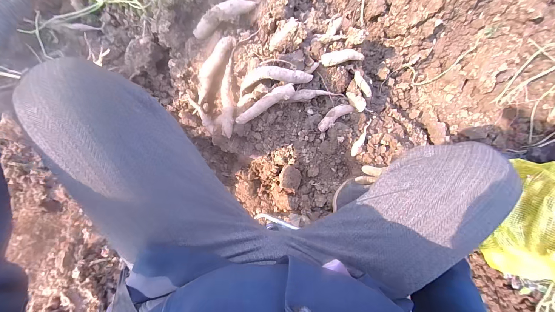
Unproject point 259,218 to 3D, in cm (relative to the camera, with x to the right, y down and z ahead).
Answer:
(-6.0, 21.0, 80.1)

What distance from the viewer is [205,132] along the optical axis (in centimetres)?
74.4

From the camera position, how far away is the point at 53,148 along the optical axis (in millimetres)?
250

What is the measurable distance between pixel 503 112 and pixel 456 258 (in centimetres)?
93.4

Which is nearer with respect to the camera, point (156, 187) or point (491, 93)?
point (156, 187)

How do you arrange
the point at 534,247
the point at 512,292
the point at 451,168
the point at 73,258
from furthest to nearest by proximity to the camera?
the point at 512,292 > the point at 534,247 > the point at 73,258 > the point at 451,168

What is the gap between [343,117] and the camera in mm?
747

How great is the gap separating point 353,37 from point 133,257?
72.9cm

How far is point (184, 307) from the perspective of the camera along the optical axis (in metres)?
0.19

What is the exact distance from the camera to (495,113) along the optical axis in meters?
0.93

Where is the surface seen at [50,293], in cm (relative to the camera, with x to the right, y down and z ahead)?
(-53.4, 32.3, 56.0)

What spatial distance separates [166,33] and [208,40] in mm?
114

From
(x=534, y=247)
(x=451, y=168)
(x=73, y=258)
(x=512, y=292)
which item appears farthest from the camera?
(x=512, y=292)

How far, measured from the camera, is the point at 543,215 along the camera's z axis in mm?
620

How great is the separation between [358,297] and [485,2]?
120.6cm

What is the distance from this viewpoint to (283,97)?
641 millimetres

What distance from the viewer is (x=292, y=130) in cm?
70.9

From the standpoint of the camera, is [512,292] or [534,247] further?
[512,292]

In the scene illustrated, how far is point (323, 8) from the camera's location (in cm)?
83.6

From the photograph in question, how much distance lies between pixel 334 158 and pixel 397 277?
430mm

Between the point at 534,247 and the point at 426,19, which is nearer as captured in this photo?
the point at 534,247

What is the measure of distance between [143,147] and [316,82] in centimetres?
54.0

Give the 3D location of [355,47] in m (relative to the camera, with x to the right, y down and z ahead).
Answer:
(0.235, -0.326, 0.718)
